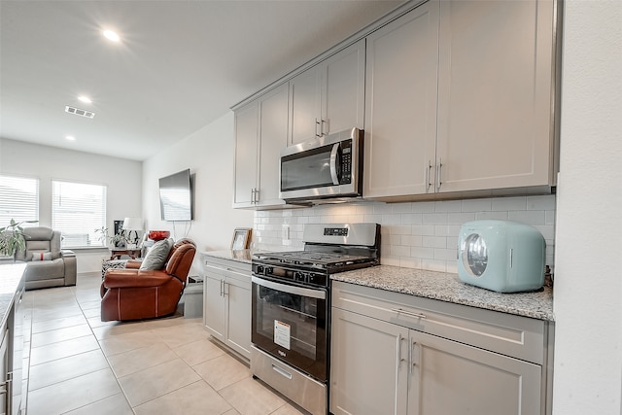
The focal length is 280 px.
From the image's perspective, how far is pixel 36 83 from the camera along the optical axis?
3.07 m

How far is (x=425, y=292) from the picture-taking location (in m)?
1.31

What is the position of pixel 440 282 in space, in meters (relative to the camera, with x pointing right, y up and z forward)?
(0.70, -0.40, 1.52)

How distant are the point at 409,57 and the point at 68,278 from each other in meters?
6.36

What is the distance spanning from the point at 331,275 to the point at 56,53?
3110 mm

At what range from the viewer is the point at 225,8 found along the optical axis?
1.92 meters

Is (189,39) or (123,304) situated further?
(123,304)

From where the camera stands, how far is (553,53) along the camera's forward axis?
1217mm

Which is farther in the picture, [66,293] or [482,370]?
[66,293]

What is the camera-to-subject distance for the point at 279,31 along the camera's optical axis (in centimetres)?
215

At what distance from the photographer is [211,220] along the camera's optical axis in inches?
167

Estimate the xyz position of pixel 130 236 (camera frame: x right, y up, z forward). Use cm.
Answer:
(-413, -67, 645)

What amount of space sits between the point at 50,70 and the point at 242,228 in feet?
8.20

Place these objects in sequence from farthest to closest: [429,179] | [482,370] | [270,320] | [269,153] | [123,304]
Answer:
[123,304] → [269,153] → [270,320] → [429,179] → [482,370]

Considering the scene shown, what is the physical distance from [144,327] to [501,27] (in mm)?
4061

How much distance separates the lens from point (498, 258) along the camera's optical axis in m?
1.27

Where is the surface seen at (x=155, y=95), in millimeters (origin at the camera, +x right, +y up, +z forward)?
(-1842, 1320, 3328)

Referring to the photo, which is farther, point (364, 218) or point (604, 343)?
point (364, 218)

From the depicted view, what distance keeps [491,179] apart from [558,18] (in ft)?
2.34

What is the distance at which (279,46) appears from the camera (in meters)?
2.32

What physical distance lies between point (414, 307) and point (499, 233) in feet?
1.69

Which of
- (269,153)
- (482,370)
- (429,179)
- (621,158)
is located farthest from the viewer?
(269,153)

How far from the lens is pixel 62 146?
5719 millimetres
